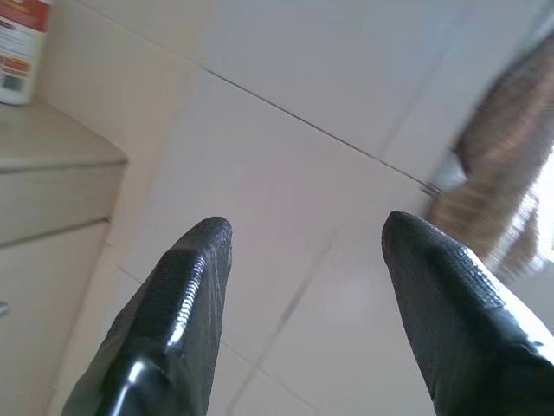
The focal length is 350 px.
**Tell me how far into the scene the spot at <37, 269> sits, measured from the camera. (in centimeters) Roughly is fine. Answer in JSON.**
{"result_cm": 35}

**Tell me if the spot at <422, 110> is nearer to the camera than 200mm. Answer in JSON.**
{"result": false}

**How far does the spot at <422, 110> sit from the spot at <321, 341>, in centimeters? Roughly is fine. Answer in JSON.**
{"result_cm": 23}

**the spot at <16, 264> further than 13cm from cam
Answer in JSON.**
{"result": true}

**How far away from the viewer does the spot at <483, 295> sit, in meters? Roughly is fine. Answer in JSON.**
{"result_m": 0.06}

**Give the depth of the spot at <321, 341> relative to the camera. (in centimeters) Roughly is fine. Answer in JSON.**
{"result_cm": 34}

